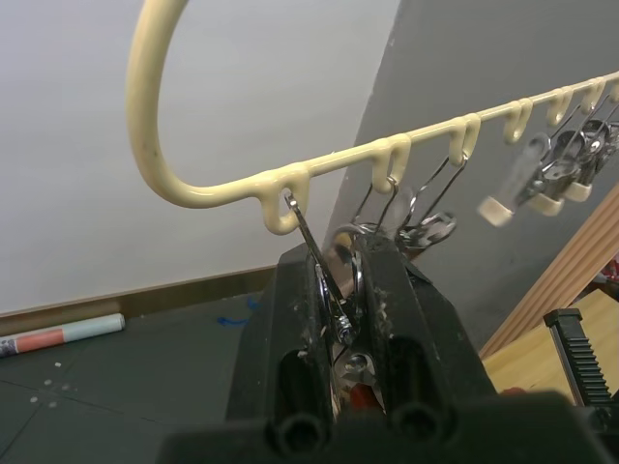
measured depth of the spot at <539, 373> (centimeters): 42
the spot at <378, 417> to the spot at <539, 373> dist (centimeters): 46
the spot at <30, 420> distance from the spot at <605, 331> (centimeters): 106
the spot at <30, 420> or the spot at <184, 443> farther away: spot at <30, 420>
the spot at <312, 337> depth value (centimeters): 7
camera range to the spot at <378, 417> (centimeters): 5
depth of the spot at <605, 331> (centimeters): 51
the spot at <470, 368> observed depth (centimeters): 6
